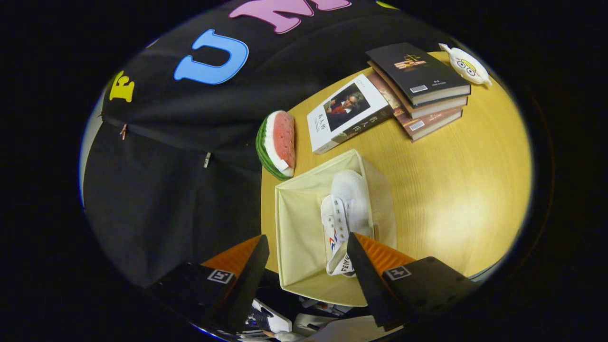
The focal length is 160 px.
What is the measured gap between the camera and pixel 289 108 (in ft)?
2.487

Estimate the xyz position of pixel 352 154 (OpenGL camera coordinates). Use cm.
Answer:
(6.3, 3.8, -21.7)

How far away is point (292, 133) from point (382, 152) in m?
0.349

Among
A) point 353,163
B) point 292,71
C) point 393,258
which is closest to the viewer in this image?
point 393,258

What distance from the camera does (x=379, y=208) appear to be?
0.216 meters

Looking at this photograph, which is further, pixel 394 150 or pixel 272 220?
pixel 272 220

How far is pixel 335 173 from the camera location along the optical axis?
269 millimetres

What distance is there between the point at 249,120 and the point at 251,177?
0.493 meters

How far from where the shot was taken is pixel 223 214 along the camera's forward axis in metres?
0.886

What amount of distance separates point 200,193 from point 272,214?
22.38 inches

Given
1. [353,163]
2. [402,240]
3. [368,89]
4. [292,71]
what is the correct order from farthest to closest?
[292,71], [368,89], [402,240], [353,163]

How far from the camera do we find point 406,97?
24.5 centimetres

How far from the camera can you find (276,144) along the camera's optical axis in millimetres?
515

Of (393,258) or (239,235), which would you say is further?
(239,235)

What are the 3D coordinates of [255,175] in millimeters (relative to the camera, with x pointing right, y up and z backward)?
(-403, 20, -1142)

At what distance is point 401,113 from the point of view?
0.975 ft

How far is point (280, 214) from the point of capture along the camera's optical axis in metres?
0.321

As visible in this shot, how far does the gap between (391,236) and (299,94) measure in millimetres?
779

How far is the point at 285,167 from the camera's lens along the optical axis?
0.522 metres

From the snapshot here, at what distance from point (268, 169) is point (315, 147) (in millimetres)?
201

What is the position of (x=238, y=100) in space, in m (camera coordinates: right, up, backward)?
(-0.358, 0.452, -0.649)

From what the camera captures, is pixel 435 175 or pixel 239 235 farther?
pixel 239 235

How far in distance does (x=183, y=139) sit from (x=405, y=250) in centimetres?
125.5
